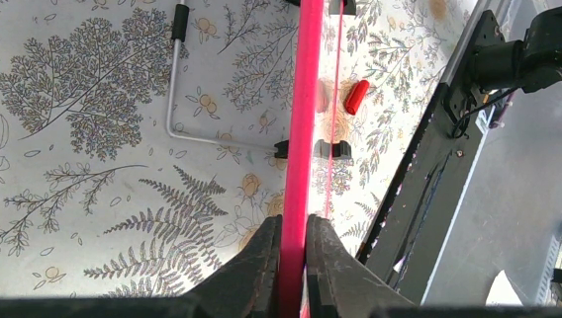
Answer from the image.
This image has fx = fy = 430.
> does the spot at pixel (82,128) sit closer to the lens than the spot at pixel (243,174) does
(yes/no)
yes
> Please compare the spot at pixel (297,246) and the spot at pixel (163,111) and say which is nearer to the camera.
the spot at pixel (297,246)
> How long would a straight line from the spot at pixel (400,157) to the spot at pixel (82,128) be, in cm?
34.7 centimetres
> How far does the camera sit from the spot at pixel (381,221), in cm?
48.0 centimetres
> What's the depth to the spot at pixel (400,157), in cm?
50.2 centimetres
> the spot at pixel (350,122) further than 20 centimetres from cam
(yes/no)
yes
